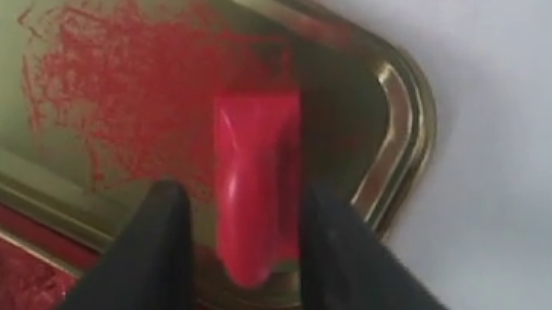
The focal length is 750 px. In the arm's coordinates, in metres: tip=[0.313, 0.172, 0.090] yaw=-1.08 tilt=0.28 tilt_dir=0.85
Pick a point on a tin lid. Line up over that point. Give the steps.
Tin lid: pixel (75, 40)
Where the gripper would land: (254, 215)
Offset right in the picture ≈ -0.052 m
Offset up in the picture ≈ 0.031 m
Picture right, in the arm's axes = (cos(yaw), sin(yaw)) = (cos(-1.08), sin(-1.08)) = (0.471, -0.882)
Picture up, in the arm's axes = (-sin(yaw), cos(yaw)) = (0.882, 0.471)
Move = offset right · picture right + offset up · picture up = -0.052 · (0.471, -0.882) + 0.031 · (0.882, 0.471) = (0.003, 0.060) m
Goal = tip + move = (0.313, 0.172) + (0.003, 0.060) = (0.316, 0.232) m
Distance to move = √(0.003² + 0.060²) = 0.060 m
Lined up to begin with (within 0.02 m)? 0.060 ≥ 0.02, so no
